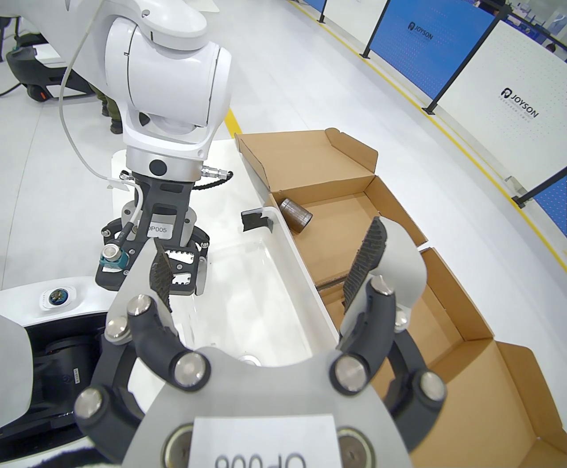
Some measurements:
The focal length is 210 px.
How much more distant from the viewpoint is the point at <441, 130> than the point at <101, 28>?
=> ~83.8 inches
Is the camera closer to the point at <480, 423> than to the point at <412, 115>? Reply YES or NO.
=> YES
Please report the distance between the lens and the point at <225, 200>.
=> ~19.8 inches
Could you check if the point at <328, 63> is closer to the camera than 200 inches? Reply YES or NO.
=> YES
Is the camera more than 3 inches away from the point at <151, 272>? Reply YES or NO.
=> YES
